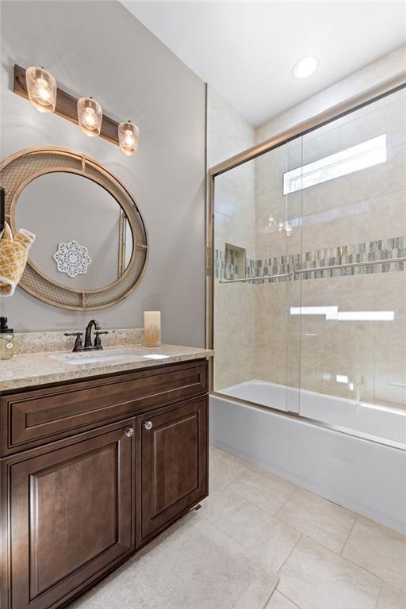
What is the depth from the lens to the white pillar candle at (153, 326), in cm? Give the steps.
Edge pixels: (152, 311), (152, 346)
Actual size across the line of sight ≈ 20.9 cm
Apparent size = 346 − 311 = 35 px
Focal length ≈ 280 px
Distance from the camera = focal length × actual size / apparent size = 280 × 20.9 / 35 = 167.2 cm
